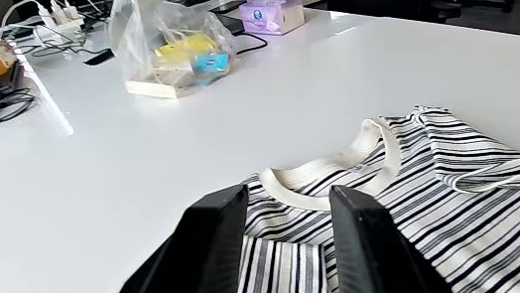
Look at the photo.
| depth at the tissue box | 0.692 m. |
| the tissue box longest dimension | 0.148 m. |
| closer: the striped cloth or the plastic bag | The striped cloth. |
